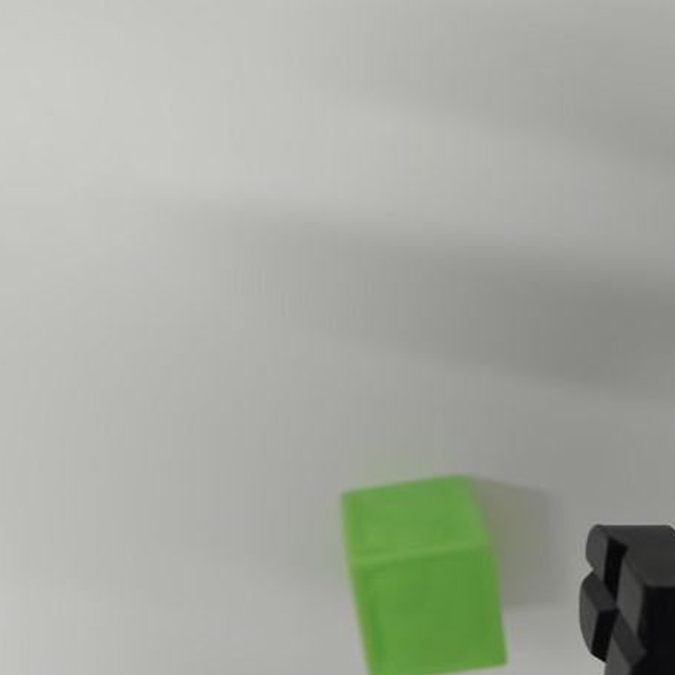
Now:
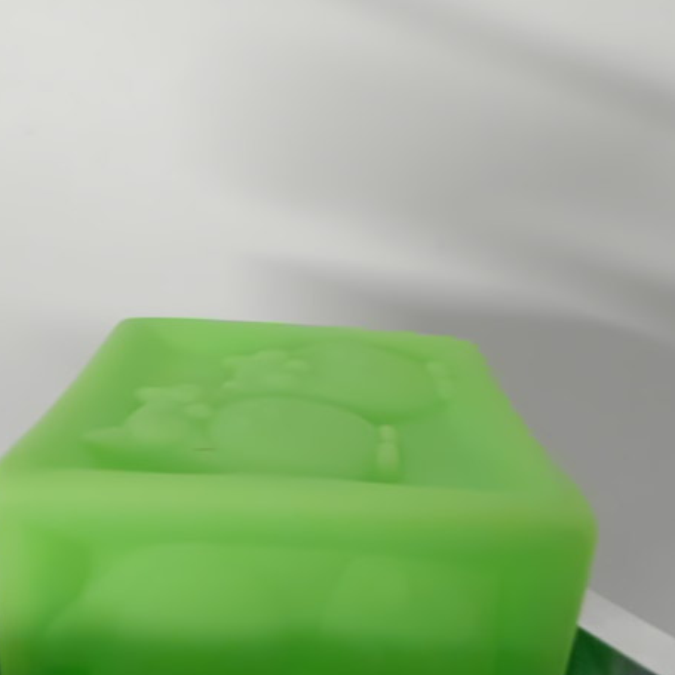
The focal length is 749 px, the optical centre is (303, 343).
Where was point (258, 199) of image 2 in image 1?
[256, 419]
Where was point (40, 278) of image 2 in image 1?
[138, 475]
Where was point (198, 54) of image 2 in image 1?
[213, 350]
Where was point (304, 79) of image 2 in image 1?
[273, 356]
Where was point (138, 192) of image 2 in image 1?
[188, 424]
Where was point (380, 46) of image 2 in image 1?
[312, 335]
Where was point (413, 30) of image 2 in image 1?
[328, 325]
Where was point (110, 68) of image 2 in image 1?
[166, 363]
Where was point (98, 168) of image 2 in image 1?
[165, 414]
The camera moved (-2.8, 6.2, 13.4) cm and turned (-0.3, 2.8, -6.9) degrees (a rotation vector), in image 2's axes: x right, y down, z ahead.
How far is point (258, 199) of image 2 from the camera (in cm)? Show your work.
Match in image 1: (256, 419)
Lens distortion: small
With the camera's turn undone = (256, 419) rotated by (0.3, -2.8, 6.9) degrees = (211, 407)
Parallax in y = 407 - 199 = 208 px
Pixels from centre = 407 - 343 = 64 px
Depth = (focal length · move down - pixels from centre · move ahead) / parallax = (749 · 6.2 - 64 · 13.4) / 208 = (4643.8 - 857.6) / 208 = 3786.2 / 208 = 18.2 cm
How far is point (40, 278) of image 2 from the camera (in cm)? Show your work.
Match in image 1: (138, 475)
Lens distortion: small
With the camera's turn undone = (138, 475) rotated by (0.3, -2.8, 6.9) degrees = (85, 449)
Parallax in y = 449 - 278 = 171 px
Pixels from centre = 449 - 343 = 106 px
Depth = (focal length · move down - pixels from centre · move ahead) / parallax = (749 · 6.2 - 106 · 13.4) / 171 = (4643.8 - 1420.4) / 171 = 3223.4 / 171 = 18.9 cm
